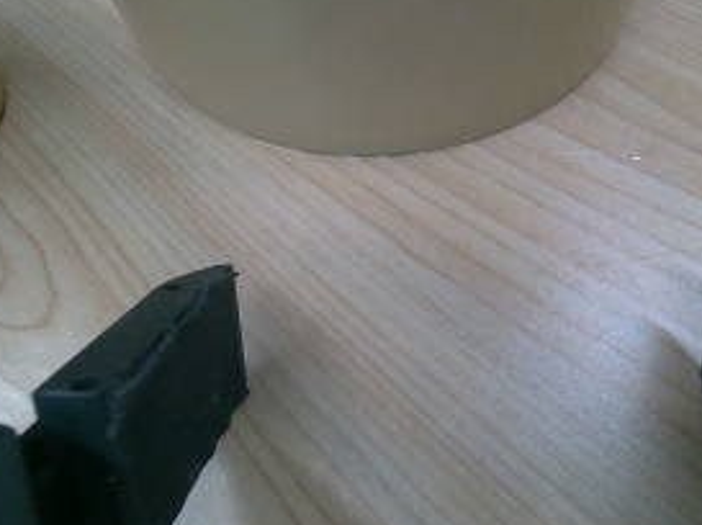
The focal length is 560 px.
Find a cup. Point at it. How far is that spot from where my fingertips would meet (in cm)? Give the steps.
Where the fingertips would meet: pixel (467, 281), depth ≈ 11.2 cm
Cup: pixel (351, 47), depth ≈ 9.7 cm
Ahead = object depth - fingertip depth = 9.7 - 11.2 = -1.5 cm
Right of the fingertips ≈ -2.1 cm
Down from the fingertips ≈ -4.1 cm
Distance = √(ahead² + right² + down²) = √((-1.5)² + (-2.1)² + (-4.1)²) = 4.8 cm
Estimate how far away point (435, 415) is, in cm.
9.7
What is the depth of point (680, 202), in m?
0.117
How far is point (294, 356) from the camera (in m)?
0.102
